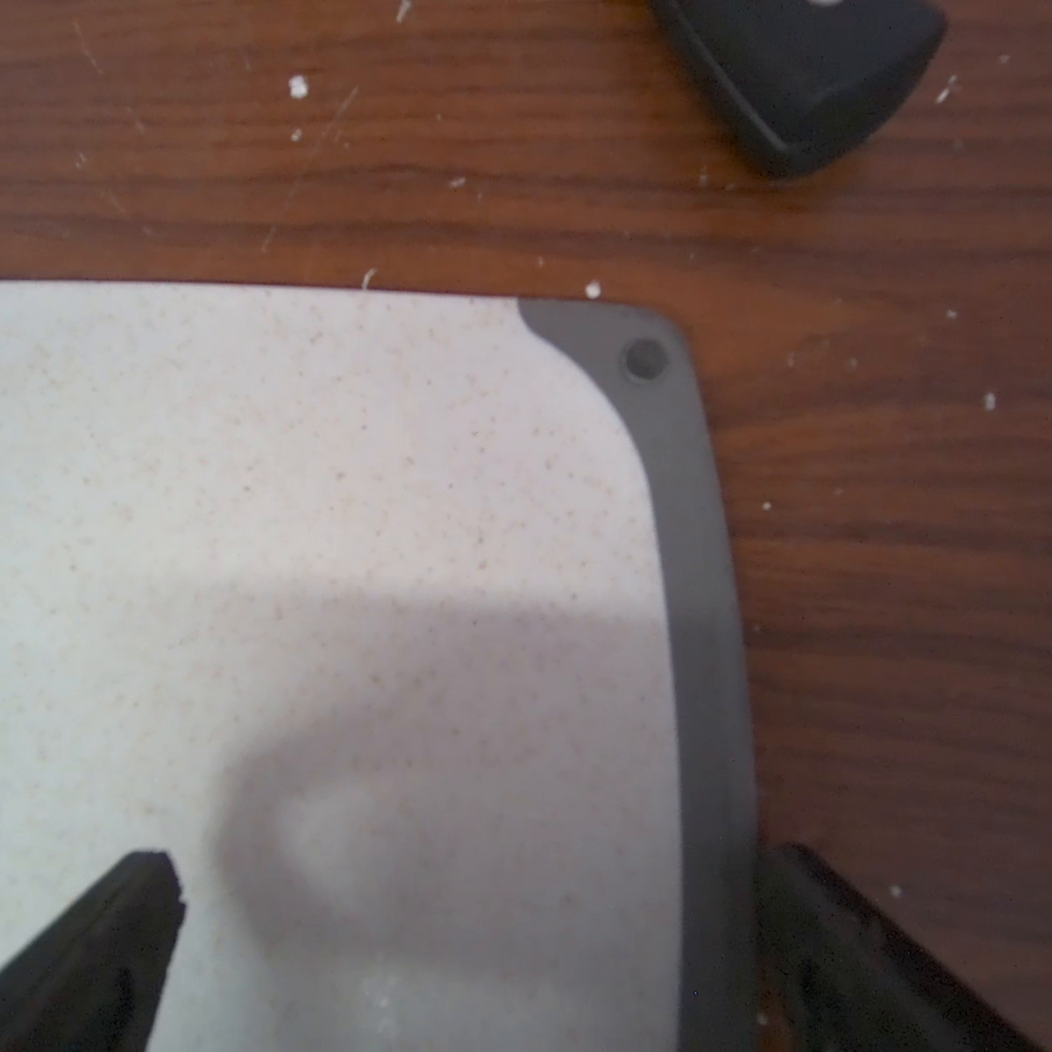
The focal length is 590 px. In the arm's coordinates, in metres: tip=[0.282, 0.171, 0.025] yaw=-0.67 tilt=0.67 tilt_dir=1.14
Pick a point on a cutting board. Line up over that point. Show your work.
Cutting board: at (54, 579)
Spot straight below the gripper: (454, 850)
Gap right in the picture ~ -0.081 m
Gap up in the picture ~ 0.044 m
Picture right, in the arm's axes = (cos(yaw), sin(yaw)) = (cos(-0.67), sin(-0.67)) = (0.784, -0.621)
Picture up, in the arm's axes = (-sin(yaw), cos(yaw)) = (0.621, 0.784)
Move = gap right * picture right + gap up * picture up = -0.081 * (0.784, -0.621) + 0.044 * (0.621, 0.784) = (-0.036, 0.085) m
Goal = tip + move = (0.282, 0.171) + (-0.036, 0.085) = (0.246, 0.256) m
Length of the move = sqrt((-0.036)**2 + 0.085**2) = 0.092 m
Lined up before the move (within 0.02 m)? 0.092 >= 0.02, so no
